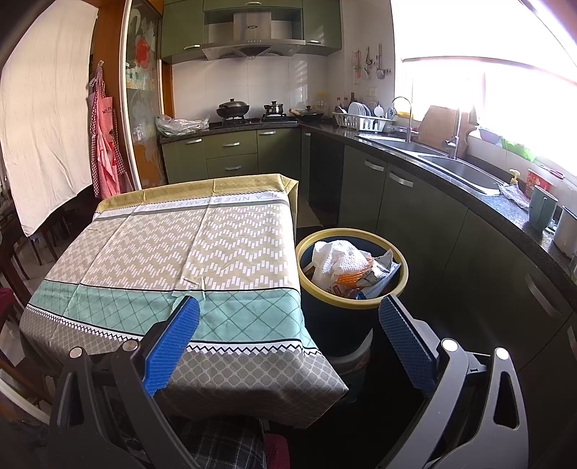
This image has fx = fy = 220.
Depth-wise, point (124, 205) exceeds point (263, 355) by 35.9 cm.
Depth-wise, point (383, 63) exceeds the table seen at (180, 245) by 80.9 cm.
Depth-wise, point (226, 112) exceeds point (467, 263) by 131.0 cm.
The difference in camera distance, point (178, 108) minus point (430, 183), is 133.3 cm.
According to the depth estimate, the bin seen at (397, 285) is 37.9 cm from the camera.
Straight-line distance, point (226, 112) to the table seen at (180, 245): 183.4 cm.
